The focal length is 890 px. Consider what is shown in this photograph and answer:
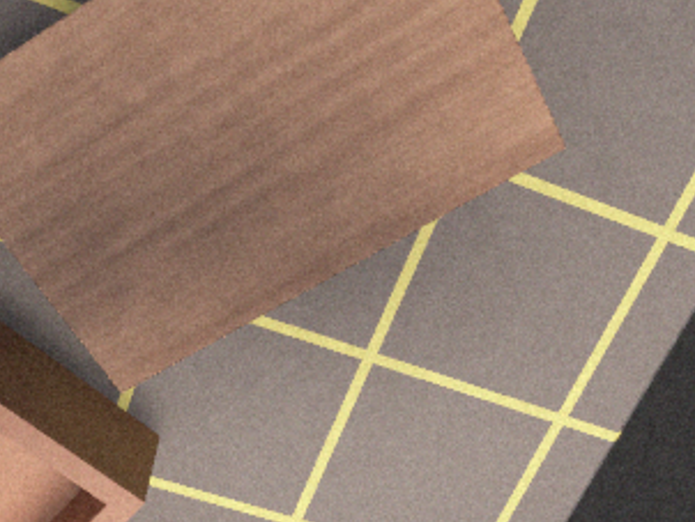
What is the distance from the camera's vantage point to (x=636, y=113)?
199 millimetres

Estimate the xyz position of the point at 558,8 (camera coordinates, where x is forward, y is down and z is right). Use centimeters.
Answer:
(19.0, -5.1, 4.3)

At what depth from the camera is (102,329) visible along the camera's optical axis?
0.17 meters

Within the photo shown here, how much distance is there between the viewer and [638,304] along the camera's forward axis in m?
0.21

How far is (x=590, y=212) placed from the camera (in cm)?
20.6

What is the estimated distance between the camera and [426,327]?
0.700ft

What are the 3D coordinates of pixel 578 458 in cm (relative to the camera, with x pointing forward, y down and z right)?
(22.9, 5.1, 6.0)

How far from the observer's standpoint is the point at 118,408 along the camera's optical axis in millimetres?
214

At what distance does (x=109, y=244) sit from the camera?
0.548ft

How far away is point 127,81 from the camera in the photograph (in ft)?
0.52
